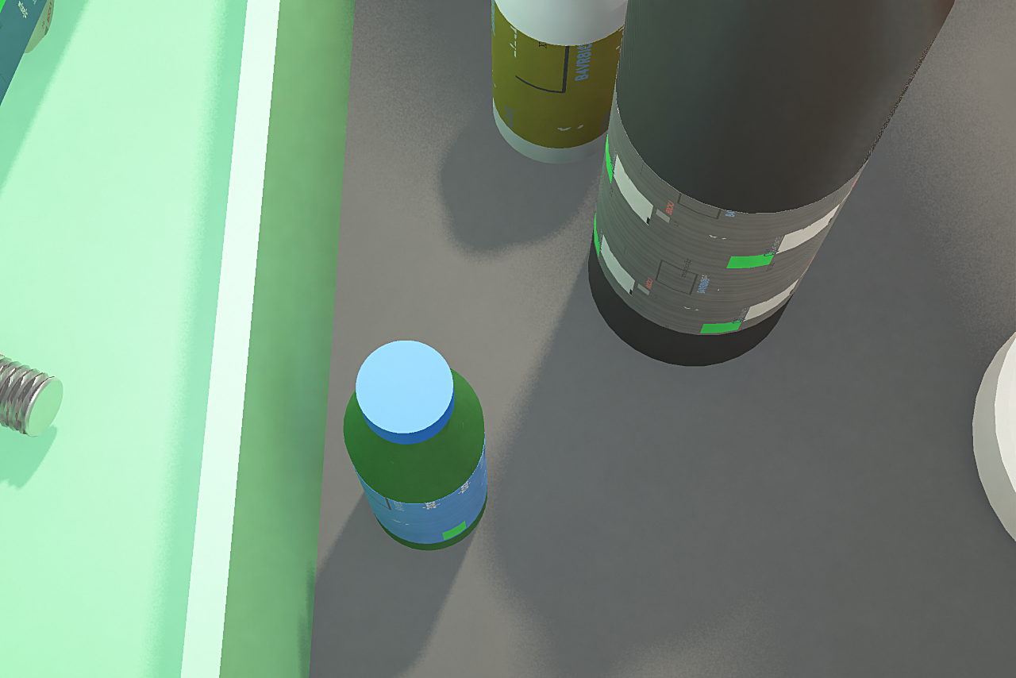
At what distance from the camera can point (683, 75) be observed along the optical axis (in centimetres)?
37.3

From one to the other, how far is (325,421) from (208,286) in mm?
79

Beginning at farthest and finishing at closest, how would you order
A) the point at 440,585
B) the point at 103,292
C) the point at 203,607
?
the point at 103,292 > the point at 440,585 > the point at 203,607

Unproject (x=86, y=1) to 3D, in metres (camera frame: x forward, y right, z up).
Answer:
(0.629, -0.195, 0.157)

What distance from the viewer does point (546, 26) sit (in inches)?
19.78

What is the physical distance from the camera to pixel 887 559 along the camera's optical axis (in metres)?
0.55

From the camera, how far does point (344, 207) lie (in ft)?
1.96

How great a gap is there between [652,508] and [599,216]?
0.404 feet

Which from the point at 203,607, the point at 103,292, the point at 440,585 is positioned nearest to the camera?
the point at 203,607

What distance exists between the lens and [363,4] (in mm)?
633

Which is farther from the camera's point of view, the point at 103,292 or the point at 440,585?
the point at 103,292

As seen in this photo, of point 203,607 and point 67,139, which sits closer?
point 203,607

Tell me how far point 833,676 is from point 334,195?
28.2 centimetres

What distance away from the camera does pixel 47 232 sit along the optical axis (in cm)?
59.1

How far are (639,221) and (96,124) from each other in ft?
0.90

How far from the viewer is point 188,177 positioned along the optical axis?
1.968 ft

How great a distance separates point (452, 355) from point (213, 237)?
11.7 centimetres

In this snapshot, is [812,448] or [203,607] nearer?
[203,607]

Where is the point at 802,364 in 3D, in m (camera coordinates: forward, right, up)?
(0.575, 0.125, -0.011)

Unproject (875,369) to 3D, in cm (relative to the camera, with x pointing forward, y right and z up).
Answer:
(57.4, 15.6, -1.3)

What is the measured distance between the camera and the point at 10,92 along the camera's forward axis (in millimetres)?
614

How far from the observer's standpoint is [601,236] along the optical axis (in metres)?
0.53
